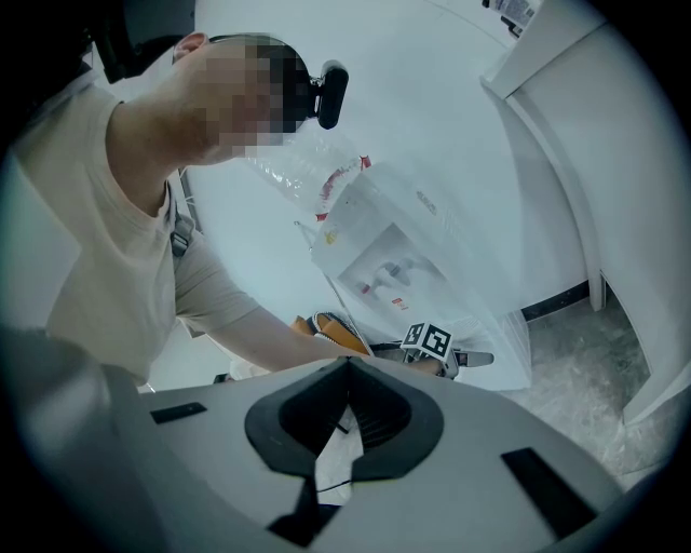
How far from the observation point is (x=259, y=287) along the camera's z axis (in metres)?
2.047

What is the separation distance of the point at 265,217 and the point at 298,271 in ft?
1.474

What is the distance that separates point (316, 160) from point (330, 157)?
3.5 cm

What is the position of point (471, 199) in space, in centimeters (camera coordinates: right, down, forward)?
(37.4, -23.7, 39.2)

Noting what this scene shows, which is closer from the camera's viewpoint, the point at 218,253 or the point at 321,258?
the point at 321,258

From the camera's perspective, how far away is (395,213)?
249mm

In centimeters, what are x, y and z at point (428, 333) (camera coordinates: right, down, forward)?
(16.2, 11.0, 29.6)

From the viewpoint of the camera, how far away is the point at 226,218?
133.0 centimetres

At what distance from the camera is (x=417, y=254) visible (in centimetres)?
29.0

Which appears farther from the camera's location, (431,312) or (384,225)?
(431,312)

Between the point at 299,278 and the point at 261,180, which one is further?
the point at 299,278

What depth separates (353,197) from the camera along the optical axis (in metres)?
0.264

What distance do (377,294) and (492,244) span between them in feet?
1.415

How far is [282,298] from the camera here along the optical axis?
1798 mm

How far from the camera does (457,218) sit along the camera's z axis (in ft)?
1.474

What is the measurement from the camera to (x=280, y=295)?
69.34 inches

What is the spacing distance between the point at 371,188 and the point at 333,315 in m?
1.140
